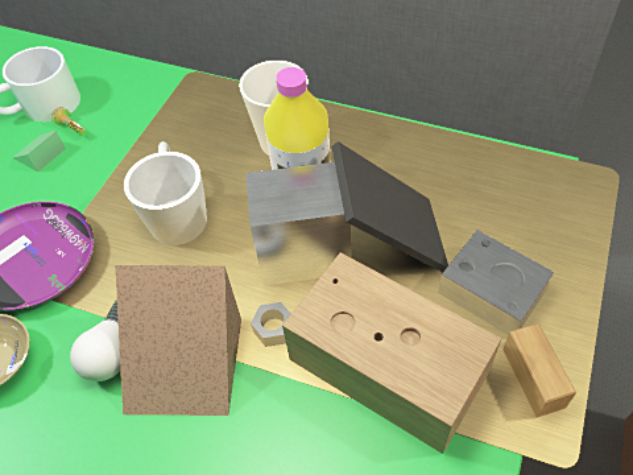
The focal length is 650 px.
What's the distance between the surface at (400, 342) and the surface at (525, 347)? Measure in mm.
~127 millimetres
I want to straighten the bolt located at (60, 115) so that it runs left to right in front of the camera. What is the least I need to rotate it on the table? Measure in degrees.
~42 degrees
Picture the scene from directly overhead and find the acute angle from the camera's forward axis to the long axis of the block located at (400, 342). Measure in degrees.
~50 degrees
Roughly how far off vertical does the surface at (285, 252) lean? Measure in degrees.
~0 degrees
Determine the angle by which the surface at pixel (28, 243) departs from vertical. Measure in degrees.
~90 degrees
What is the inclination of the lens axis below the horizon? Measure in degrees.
~54 degrees
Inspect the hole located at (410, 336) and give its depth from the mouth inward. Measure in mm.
~8 millimetres
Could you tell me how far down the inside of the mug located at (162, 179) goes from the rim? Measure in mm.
~70 millimetres
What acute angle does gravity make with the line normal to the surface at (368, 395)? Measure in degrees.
~90 degrees
